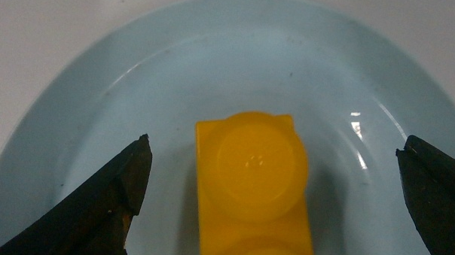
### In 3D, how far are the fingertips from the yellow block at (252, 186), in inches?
1.1

